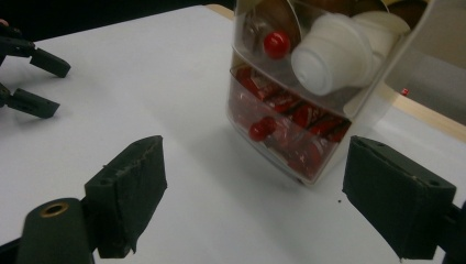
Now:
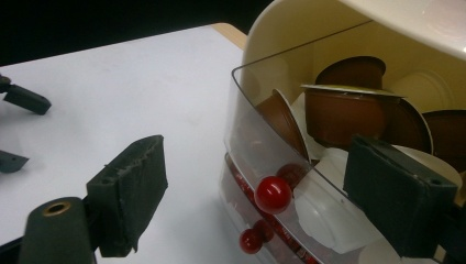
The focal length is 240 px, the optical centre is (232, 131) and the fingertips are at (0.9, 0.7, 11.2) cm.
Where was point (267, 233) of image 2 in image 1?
[271, 128]
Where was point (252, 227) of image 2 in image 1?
[258, 121]
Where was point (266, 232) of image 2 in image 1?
[270, 127]
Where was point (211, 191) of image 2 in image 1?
[219, 123]
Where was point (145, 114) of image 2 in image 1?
[153, 74]
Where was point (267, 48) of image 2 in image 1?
out of view
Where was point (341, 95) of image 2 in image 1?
out of view
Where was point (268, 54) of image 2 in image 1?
out of view
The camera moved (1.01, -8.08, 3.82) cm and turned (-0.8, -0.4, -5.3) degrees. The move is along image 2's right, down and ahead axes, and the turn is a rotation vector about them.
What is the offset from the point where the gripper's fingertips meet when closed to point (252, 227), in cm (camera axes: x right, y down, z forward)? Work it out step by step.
Match in image 1: (258, 121)
Lens distortion: small
Without the rotation = (258, 121) rotated by (0.8, 0.4, 5.3) degrees = (261, 120)
Disparity in y = 120 − 227 = -107 px
Pixels from centre = 120 − 131 = -11 px
Depth = (focal length × move down − pixels from centre × move ahead) / disparity = (240 × (-8.08) − (-11) × 3.82) / (-107) = (-1939.2 − (-42.02)) / (-107) = -1897.18 / (-107) = 17.7 cm
Right of the camera = (x − centre x) × depth / focal length = (252 − 232) × 17.7 / 240 = 1.5 cm
Down from the camera = (y − centre y) × depth / focal length = (227 − 131) × 17.7 / 240 = 7.1 cm
Offset = (right, down, depth) − fingertips = (1.5, 7.1, 17.7) − (0.9, 0.7, 11.2) = (0.6, 6.4, 6.5) cm
Between the fingers? no
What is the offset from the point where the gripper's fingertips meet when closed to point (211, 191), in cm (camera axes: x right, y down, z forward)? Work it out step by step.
Match in image 1: (219, 123)
Lens distortion: small
Without the rotation = (219, 123) rotated by (0.8, 0.4, 5.3) degrees = (222, 119)
Disparity in y = 119 − 191 = -72 px
Pixels from centre = 119 − 131 = -12 px
Depth = (focal length × move down − pixels from centre × move ahead) / disparity = (240 × (-8.08) − (-12) × 3.82) / (-72) = (-1939.2 − (-45.84)) / (-72) = -1893.36 / (-72) = 26.3 cm
Right of the camera = (x − centre x) × depth / focal length = (211 − 232) × 26.3 / 240 = -2.3 cm
Down from the camera = (y − centre y) × depth / focal length = (191 − 131) × 26.3 / 240 = 6.6 cm
Offset = (right, down, depth) − fingertips = (-2.3, 6.6, 26.3) − (0.9, 0.7, 11.2) = (-3.2, 5.9, 15.1) cm
Between the fingers? no
